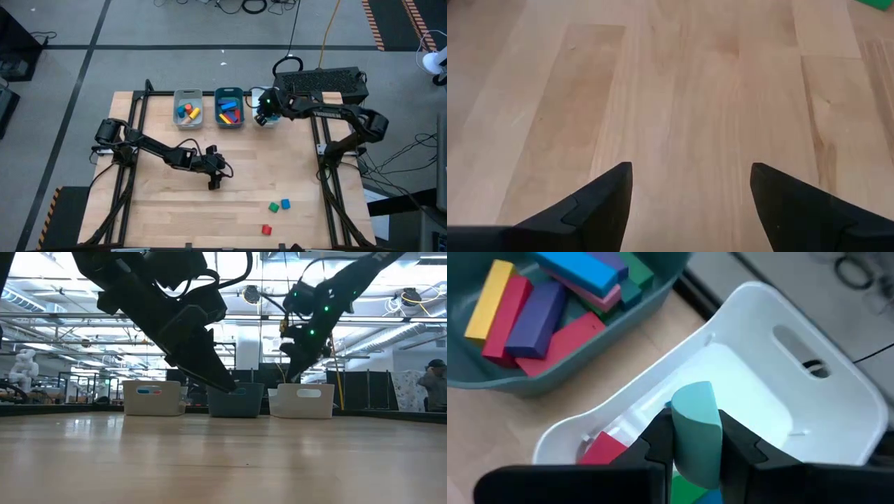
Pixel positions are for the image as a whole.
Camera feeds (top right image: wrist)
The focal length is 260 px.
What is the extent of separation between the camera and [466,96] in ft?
0.611

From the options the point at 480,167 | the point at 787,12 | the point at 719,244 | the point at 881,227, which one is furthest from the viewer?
the point at 787,12

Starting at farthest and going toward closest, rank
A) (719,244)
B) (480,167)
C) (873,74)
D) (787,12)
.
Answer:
(787,12)
(873,74)
(480,167)
(719,244)

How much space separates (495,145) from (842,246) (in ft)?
0.623

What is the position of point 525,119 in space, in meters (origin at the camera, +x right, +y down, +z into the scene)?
(-0.099, -0.004, 0.177)

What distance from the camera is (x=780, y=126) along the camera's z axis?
17.4 cm

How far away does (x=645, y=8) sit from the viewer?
0.229 m

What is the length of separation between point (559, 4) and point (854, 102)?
0.822 feet

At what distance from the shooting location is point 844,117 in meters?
0.177

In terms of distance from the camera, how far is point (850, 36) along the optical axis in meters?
0.212

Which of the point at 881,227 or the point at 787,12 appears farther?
the point at 787,12

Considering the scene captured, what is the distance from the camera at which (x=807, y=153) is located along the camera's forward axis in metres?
0.165

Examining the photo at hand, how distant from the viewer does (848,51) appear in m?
0.205

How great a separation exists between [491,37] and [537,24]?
0.038m

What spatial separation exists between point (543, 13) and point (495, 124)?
0.361ft

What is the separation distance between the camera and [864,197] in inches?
5.96

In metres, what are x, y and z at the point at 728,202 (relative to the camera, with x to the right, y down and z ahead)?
(0.034, 0.045, 0.151)

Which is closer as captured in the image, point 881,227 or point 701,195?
point 881,227

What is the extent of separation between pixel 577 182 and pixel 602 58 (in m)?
0.098

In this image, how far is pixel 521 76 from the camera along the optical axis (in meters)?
0.194

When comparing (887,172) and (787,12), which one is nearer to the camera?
(887,172)

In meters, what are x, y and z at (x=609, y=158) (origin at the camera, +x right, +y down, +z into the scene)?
(-0.039, 0.020, 0.164)
